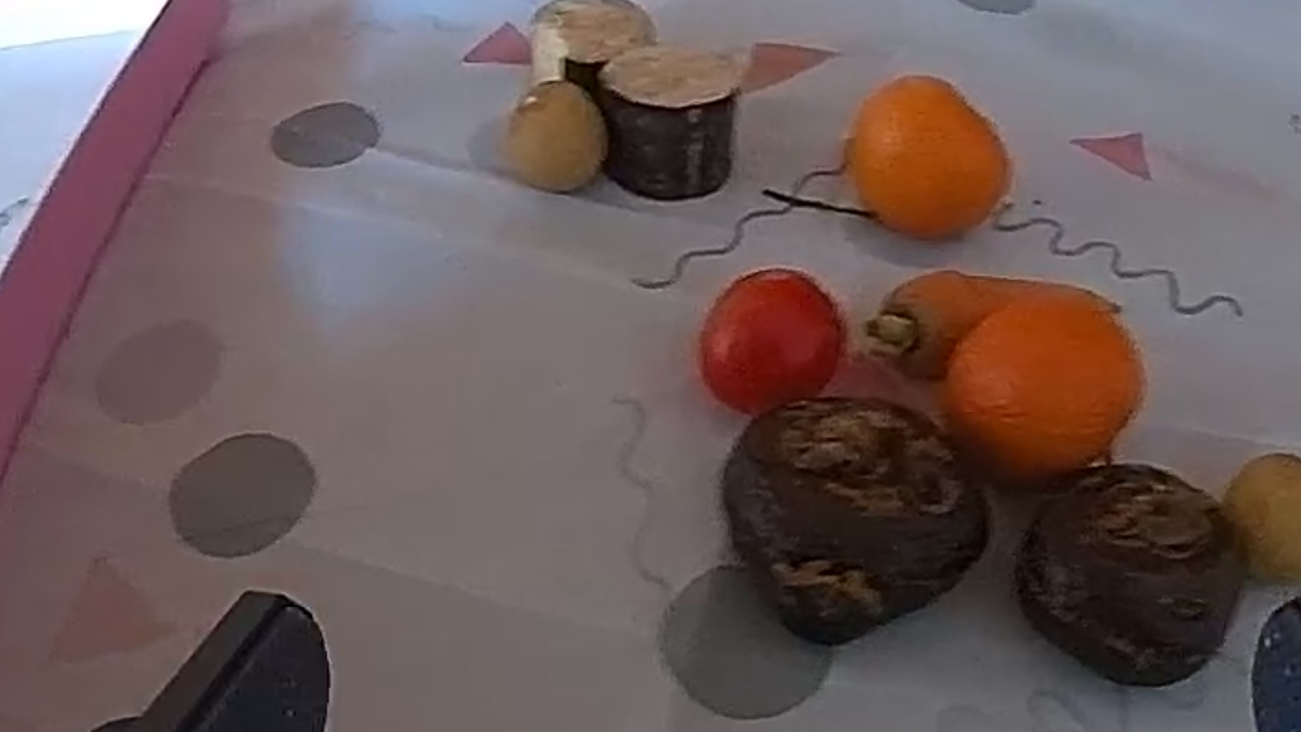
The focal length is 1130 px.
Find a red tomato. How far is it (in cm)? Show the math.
Position in the image: (772, 339)
Edges: (697, 362), (842, 315)
Span in pixels = sqrt((842 - 697)^2 + (362 - 315)^2) = 152 px
True span: about 3.0 cm
Depth = focal length * true span / span in pixels = 1130 * 3.0 / 152 = 22.3 cm
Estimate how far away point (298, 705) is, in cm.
9.9
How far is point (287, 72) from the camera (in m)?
0.309
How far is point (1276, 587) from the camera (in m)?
0.200
